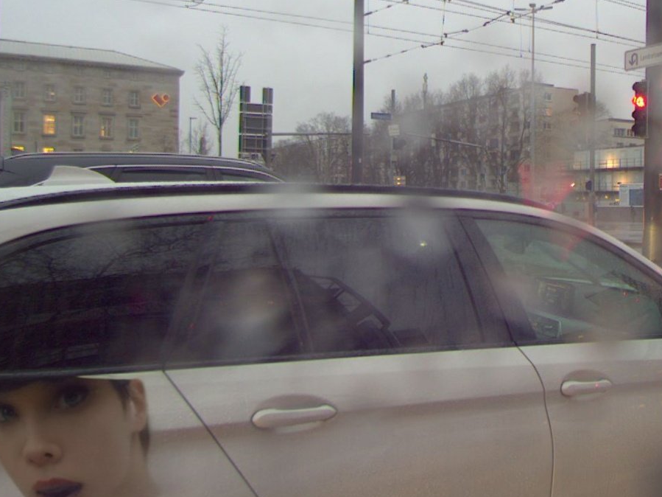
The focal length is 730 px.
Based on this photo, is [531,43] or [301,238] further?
[531,43]

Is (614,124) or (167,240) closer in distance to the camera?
(167,240)

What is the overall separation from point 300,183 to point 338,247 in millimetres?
223

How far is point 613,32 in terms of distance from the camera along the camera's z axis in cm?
1402

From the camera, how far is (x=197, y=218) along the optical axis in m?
2.09

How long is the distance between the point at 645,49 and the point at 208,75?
12918 millimetres

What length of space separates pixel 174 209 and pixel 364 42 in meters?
21.8

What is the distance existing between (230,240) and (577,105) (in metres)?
13.9

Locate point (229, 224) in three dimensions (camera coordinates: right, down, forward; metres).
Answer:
(-0.28, -0.07, 2.12)

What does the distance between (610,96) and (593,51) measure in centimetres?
96

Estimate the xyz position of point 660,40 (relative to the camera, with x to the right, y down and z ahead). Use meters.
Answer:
(6.49, -3.90, 13.34)

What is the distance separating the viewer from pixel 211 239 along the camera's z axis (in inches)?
83.4

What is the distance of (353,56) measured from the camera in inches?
991

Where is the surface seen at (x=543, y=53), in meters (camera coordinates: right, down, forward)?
(4.41, -3.88, 14.42)

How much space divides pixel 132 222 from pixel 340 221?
2.05ft

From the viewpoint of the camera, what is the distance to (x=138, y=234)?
6.78 feet

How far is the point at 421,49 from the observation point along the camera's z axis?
74.5ft

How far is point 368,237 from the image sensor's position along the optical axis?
232cm

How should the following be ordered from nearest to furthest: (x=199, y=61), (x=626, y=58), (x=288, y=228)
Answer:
1. (x=288, y=228)
2. (x=626, y=58)
3. (x=199, y=61)

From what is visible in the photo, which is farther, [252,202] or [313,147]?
[313,147]

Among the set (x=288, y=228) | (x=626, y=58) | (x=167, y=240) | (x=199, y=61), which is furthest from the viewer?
(x=199, y=61)

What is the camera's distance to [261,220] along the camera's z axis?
218cm

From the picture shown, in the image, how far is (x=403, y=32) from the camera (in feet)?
73.9
